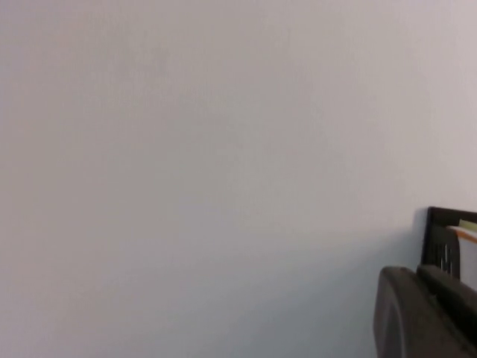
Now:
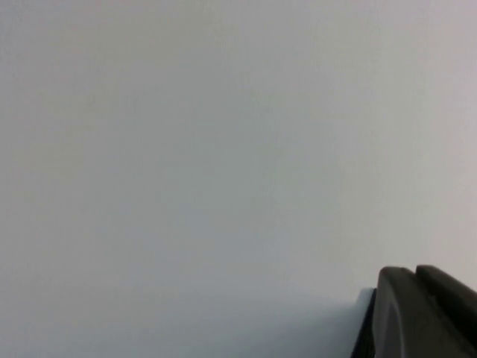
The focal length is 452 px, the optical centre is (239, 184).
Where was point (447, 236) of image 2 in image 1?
out of view
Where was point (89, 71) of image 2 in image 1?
[109, 38]
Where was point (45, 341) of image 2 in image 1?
[112, 303]
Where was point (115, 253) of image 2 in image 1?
[163, 208]
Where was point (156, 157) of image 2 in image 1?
[186, 108]
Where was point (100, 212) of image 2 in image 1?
[142, 169]
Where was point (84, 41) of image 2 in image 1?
[100, 10]
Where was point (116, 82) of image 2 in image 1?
[136, 43]
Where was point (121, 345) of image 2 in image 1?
[185, 296]
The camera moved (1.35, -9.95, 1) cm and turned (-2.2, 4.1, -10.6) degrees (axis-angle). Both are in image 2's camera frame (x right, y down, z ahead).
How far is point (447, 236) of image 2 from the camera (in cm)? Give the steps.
Match in image 1: out of view, so can't triangulate
Depth ≈ 60.5 cm
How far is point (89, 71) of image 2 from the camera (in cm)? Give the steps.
Match in image 1: (109, 38)
Lens distortion: small
Corrected for the turn = (109, 38) rotated by (2.2, -4.1, 10.6) degrees = (103, -10)
Parallax in y = -10 - 71 = -81 px
Pixels from centre = -10 - 184 = -194 px
Depth = (focal length * move down - pixels from centre * move ahead) / parallax = (452 * (-9.95) - (-194) * 1) / (-81) = (-4497.4 - (-194)) / (-81) = -4303.4 / (-81) = 53.1 cm
